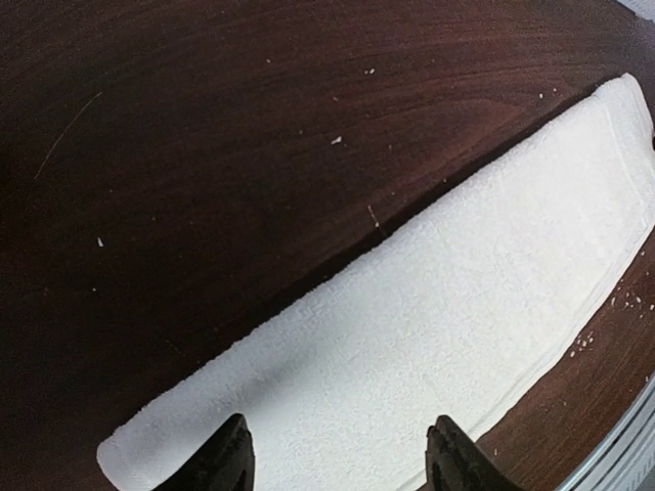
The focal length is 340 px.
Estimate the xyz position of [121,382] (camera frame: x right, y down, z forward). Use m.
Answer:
(-0.099, 0.058, 0.130)

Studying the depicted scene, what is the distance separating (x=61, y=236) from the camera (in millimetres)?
127

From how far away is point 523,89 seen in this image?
7.60 inches

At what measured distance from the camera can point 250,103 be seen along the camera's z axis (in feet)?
0.497

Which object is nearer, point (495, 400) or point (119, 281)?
point (119, 281)

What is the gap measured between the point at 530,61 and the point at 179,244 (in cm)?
25.9

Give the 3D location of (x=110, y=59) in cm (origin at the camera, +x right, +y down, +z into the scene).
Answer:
(-12.0, -10.4, 13.5)

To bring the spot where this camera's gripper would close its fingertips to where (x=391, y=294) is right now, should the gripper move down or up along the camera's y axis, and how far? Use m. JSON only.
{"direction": "up", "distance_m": 0.035}

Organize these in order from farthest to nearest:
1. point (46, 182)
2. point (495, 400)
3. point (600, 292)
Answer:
point (600, 292) → point (495, 400) → point (46, 182)

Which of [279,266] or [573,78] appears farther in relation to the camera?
[573,78]

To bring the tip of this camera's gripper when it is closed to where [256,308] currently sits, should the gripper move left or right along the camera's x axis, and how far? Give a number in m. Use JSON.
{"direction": "left", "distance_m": 0.036}

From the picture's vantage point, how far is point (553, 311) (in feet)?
0.592

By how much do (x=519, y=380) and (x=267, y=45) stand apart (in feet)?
0.764

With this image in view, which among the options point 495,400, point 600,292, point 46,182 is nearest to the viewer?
point 46,182

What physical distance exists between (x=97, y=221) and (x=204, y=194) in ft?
0.176

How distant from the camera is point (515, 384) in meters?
0.173

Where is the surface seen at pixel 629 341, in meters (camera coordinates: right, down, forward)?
(0.246, 0.072, 0.209)

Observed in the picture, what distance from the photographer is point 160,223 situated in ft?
0.457

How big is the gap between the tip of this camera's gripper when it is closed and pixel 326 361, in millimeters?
58

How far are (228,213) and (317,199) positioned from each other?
0.041 m

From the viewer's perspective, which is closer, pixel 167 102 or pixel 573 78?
pixel 167 102

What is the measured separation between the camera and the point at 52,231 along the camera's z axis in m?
0.126

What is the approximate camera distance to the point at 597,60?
0.224m

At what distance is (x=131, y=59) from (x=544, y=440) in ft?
1.119

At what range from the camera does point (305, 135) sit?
0.157 m

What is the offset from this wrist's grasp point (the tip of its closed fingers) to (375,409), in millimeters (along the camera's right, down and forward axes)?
(18, 21, 60)

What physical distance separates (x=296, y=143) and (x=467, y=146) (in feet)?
0.312
